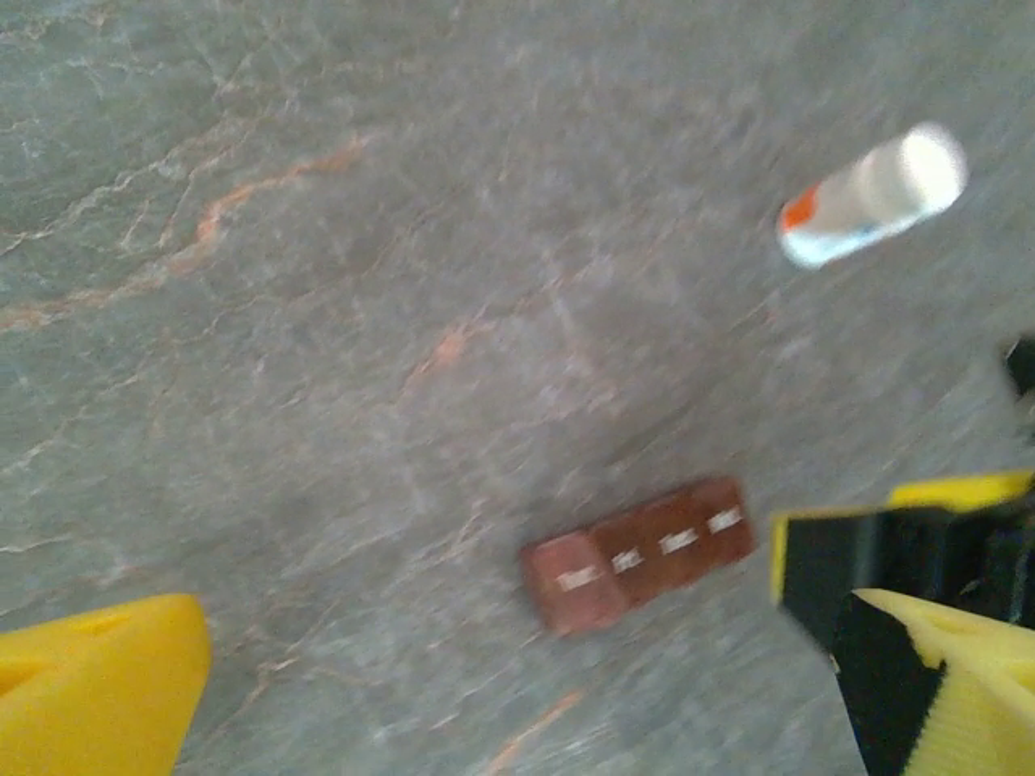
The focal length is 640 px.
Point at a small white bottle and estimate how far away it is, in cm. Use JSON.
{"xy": [911, 177], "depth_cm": 30.0}
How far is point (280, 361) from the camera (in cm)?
26.7
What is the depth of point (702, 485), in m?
0.310
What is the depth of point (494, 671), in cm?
27.6
